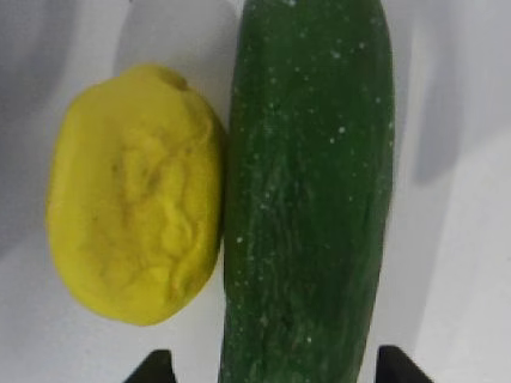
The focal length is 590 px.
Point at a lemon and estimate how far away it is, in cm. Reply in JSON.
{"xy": [137, 229], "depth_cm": 14.2}
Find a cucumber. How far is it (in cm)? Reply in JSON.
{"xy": [302, 275], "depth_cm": 14.0}
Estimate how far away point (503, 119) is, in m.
0.159
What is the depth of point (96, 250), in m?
0.145
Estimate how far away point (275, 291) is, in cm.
14.1
